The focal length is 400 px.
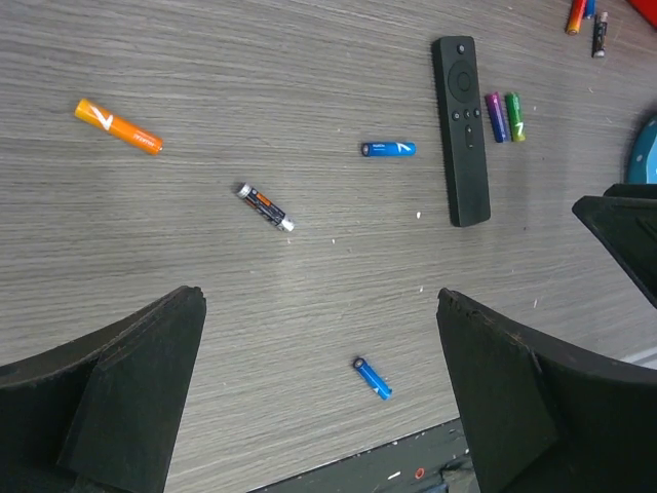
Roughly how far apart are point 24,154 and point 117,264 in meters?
0.070

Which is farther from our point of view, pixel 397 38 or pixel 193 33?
pixel 397 38

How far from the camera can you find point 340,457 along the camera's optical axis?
314mm

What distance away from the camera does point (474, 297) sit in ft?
1.204

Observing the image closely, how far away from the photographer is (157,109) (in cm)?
22.5

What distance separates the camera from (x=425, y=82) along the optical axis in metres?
0.314

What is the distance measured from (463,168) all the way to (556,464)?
0.279 metres

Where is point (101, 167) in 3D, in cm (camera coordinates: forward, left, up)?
(21.5, 12.3, 4.3)

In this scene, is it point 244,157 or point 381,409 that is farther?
point 381,409

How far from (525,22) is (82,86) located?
1.193 feet

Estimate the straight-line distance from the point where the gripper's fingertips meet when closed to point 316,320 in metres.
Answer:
0.145

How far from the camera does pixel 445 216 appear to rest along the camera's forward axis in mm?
339

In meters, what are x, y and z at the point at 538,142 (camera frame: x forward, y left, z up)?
(0.388, -0.203, 0.103)

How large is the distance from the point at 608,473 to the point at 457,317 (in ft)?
0.207

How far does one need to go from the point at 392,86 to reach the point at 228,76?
124 mm

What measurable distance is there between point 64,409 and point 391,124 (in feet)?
0.917

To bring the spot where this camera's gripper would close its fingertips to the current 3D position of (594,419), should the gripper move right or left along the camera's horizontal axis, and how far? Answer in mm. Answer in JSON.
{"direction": "right", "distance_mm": 46}

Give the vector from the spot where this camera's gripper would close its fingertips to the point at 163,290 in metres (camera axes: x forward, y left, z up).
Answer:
(0.088, 0.094, -0.006)

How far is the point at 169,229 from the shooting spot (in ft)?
0.771

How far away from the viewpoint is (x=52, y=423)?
2.57 inches

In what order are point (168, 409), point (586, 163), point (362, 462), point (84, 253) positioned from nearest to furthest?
1. point (168, 409)
2. point (84, 253)
3. point (362, 462)
4. point (586, 163)

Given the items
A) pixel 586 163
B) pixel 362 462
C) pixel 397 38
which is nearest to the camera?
pixel 397 38

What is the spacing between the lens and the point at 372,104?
0.293 metres

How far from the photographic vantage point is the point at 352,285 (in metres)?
0.301

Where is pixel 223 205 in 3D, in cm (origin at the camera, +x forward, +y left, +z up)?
(24.9, 6.6, 2.6)

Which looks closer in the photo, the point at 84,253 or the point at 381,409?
the point at 84,253

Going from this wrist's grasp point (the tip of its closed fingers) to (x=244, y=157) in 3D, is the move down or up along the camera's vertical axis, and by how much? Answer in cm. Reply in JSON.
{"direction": "up", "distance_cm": 7.5}
